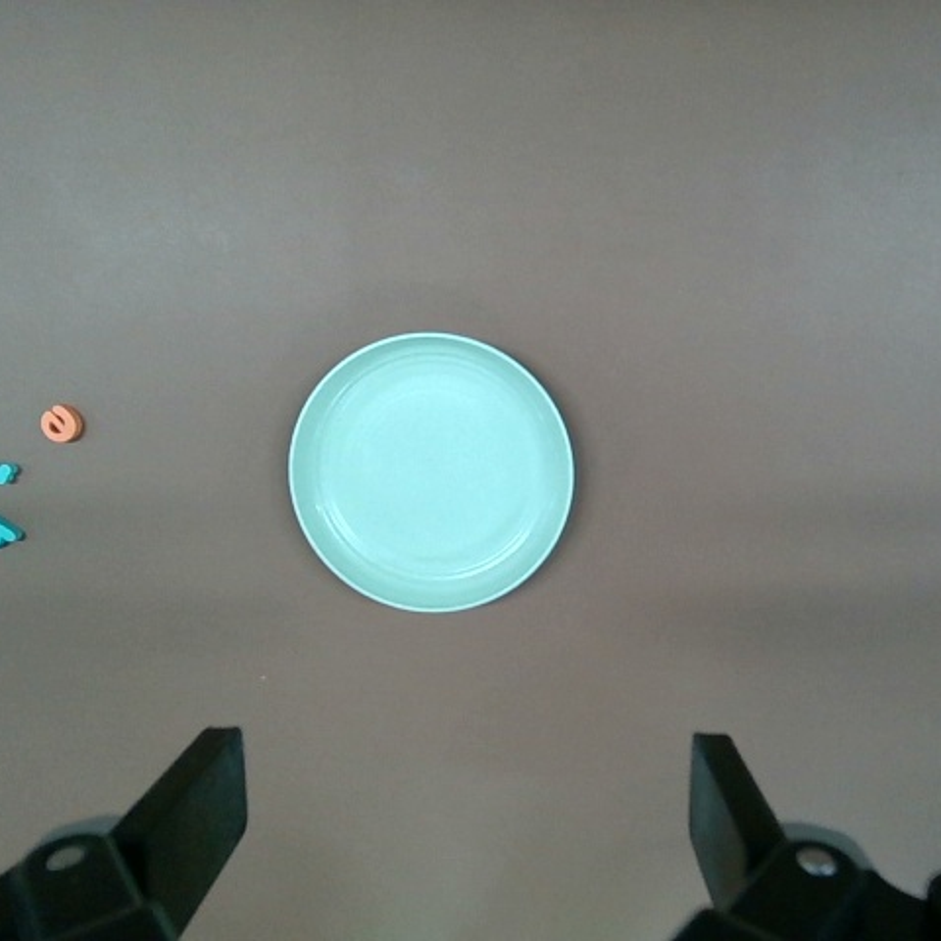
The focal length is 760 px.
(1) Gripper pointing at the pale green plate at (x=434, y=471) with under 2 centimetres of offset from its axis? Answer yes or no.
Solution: No.
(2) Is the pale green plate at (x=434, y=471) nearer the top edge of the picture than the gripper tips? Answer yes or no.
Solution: Yes.
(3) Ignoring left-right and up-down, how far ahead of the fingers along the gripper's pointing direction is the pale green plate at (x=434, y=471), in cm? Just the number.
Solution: 39
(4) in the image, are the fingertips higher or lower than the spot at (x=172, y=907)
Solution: Higher.
